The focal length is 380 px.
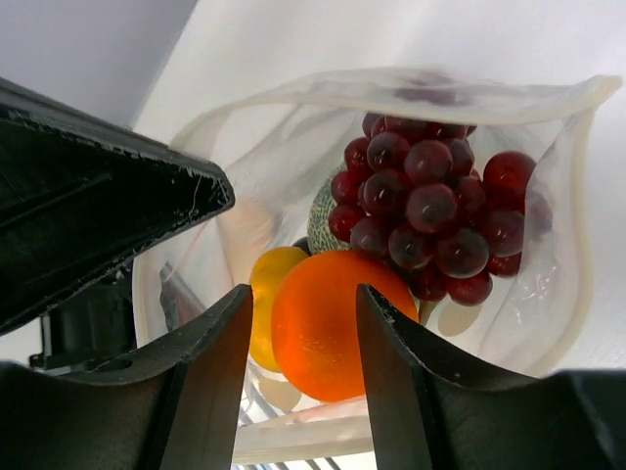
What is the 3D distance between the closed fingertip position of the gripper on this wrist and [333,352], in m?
0.037

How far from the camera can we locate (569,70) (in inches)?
11.18

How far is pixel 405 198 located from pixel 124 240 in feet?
0.419

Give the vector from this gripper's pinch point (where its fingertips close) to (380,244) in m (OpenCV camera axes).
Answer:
(0.038, -0.017, 0.043)

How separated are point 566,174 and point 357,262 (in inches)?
7.59

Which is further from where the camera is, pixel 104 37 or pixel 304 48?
pixel 104 37

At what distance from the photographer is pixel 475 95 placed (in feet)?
1.011

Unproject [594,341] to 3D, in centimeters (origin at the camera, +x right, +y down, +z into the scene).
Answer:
(19.7, 7.2, 26.5)

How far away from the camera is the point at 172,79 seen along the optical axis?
1.663ft

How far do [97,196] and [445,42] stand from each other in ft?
1.073

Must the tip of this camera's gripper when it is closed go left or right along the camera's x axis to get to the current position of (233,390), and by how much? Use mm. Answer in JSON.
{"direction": "left", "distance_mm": 19}

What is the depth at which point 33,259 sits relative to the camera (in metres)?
0.105

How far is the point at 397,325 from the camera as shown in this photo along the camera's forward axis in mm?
100

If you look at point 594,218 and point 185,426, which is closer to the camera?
point 185,426

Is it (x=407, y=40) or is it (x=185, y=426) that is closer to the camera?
(x=185, y=426)

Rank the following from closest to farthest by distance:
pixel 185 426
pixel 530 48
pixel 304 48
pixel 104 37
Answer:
pixel 185 426
pixel 530 48
pixel 304 48
pixel 104 37

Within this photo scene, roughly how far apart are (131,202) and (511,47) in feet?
1.054

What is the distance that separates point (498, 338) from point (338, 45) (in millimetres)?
308

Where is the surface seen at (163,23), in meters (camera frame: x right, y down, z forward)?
(-0.218, -0.314, 0.553)

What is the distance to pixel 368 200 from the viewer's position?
0.635ft

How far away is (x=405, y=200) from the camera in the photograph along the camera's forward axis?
0.189 meters

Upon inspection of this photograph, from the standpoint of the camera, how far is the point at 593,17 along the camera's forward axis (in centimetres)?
28.0

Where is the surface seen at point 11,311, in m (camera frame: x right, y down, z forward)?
(-0.080, 0.019, 0.100)

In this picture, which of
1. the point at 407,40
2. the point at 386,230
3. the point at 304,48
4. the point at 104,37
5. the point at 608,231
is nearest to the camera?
the point at 386,230

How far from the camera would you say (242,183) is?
0.414 m

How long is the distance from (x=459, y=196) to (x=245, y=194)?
266mm

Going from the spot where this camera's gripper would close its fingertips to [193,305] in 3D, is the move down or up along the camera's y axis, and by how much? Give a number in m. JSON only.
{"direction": "down", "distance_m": 0.057}
